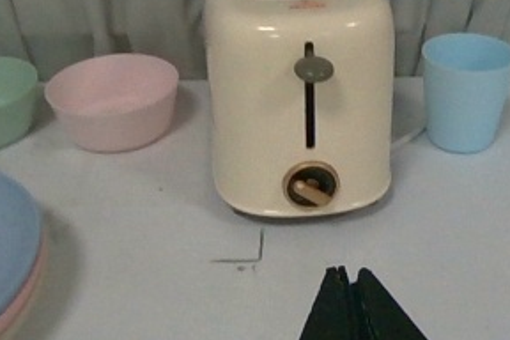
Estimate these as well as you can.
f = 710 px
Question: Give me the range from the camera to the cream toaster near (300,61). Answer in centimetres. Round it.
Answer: 44 centimetres

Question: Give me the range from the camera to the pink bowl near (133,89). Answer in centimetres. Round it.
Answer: 67 centimetres

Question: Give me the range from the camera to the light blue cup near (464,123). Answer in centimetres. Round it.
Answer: 58 centimetres

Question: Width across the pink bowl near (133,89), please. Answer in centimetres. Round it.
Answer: 11 centimetres

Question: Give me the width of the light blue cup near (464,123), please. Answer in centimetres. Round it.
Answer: 6 centimetres

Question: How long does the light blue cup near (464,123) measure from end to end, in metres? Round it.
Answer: 0.10 metres

